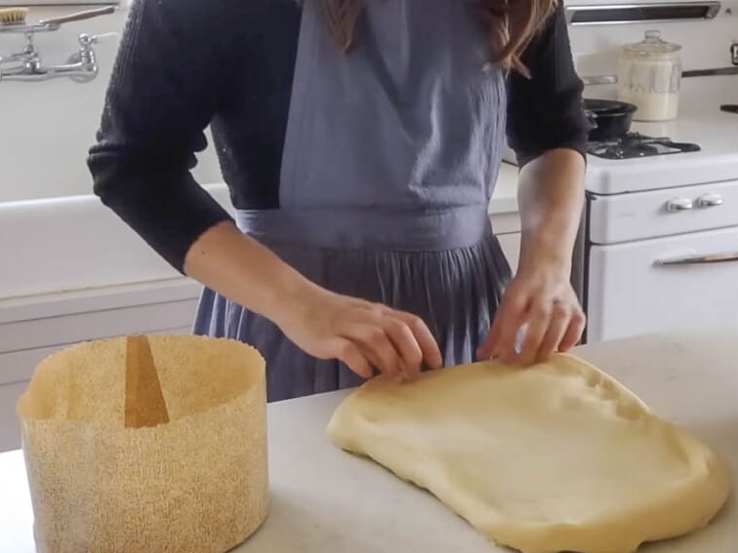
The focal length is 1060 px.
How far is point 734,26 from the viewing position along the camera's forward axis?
7.93ft

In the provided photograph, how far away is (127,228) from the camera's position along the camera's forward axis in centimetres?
153

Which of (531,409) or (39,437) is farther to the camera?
(531,409)

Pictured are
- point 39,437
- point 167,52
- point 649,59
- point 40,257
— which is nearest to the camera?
point 39,437

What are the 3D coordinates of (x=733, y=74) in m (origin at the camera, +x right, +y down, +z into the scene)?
(0.85, -0.47, 2.44)

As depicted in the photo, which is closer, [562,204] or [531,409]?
[531,409]

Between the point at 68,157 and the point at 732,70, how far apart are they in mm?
1503

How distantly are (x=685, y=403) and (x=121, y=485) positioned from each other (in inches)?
17.1

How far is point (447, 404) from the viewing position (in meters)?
0.75

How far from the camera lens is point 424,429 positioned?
0.71 metres

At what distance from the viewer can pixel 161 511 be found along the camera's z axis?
0.58 metres

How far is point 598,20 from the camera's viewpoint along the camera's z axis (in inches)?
88.4

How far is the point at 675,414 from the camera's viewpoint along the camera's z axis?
0.77 metres

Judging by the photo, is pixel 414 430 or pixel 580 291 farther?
pixel 580 291

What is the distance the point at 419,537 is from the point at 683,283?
1.35 m

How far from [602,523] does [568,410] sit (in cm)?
15

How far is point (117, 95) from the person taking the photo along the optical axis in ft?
2.80

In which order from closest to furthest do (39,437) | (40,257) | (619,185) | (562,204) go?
(39,437)
(562,204)
(40,257)
(619,185)

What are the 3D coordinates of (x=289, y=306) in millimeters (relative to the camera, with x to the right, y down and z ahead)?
(-59, 22, 788)

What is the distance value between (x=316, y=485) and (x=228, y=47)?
38cm

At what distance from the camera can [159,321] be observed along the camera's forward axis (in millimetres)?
1507

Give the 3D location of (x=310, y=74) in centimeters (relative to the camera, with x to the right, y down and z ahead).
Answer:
(-5, -17, 90)

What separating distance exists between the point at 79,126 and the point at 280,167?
1.10 metres
